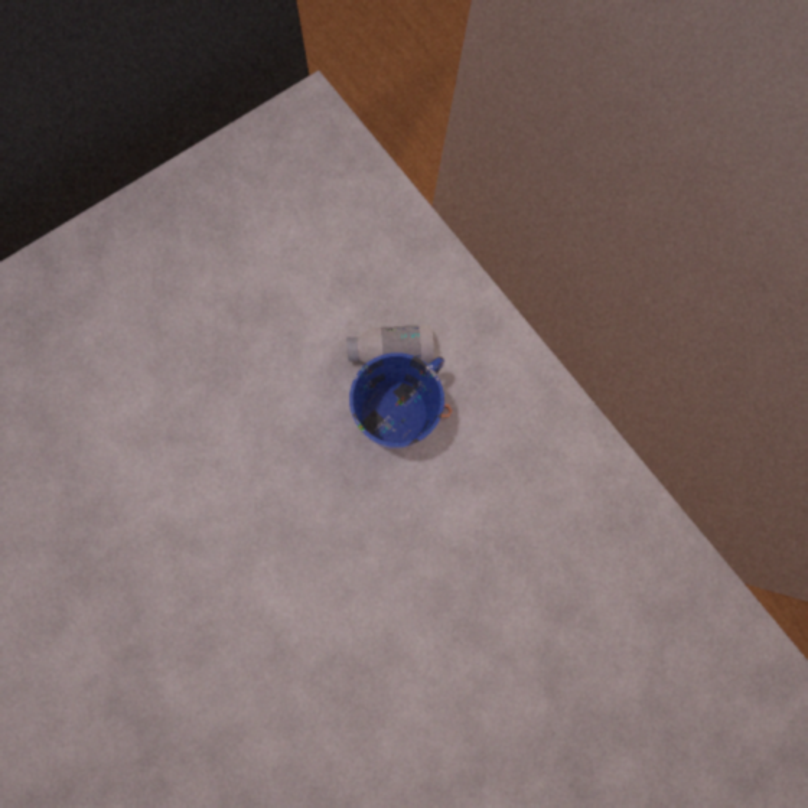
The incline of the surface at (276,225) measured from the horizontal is 0 deg.
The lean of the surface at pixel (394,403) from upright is 90 deg.
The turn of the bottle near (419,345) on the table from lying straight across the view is 5 deg.
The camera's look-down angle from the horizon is 80 deg.
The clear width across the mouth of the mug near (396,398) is 9 centimeters.
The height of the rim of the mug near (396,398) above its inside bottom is 10 centimeters.
